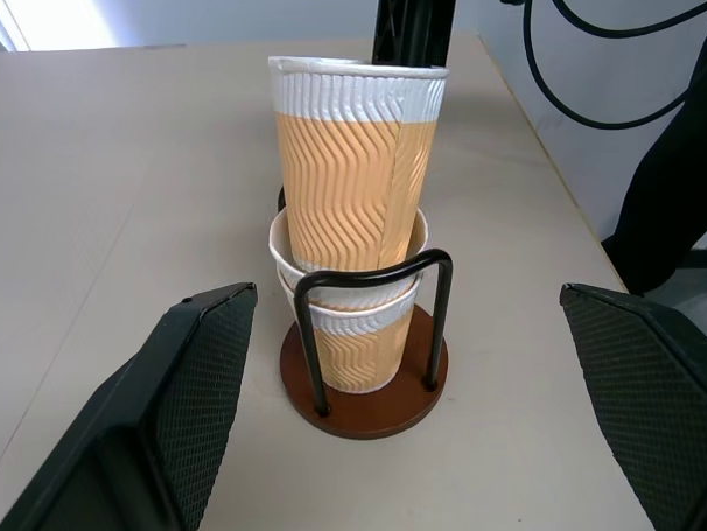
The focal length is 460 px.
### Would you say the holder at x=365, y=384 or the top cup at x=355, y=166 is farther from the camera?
holder

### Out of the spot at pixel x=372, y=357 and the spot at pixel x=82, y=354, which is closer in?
spot at pixel x=372, y=357

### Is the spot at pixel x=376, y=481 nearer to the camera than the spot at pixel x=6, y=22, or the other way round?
spot at pixel x=376, y=481

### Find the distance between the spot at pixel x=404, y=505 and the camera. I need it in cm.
24.6

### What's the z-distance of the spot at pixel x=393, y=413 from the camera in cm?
26.6

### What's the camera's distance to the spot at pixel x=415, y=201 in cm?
19.7

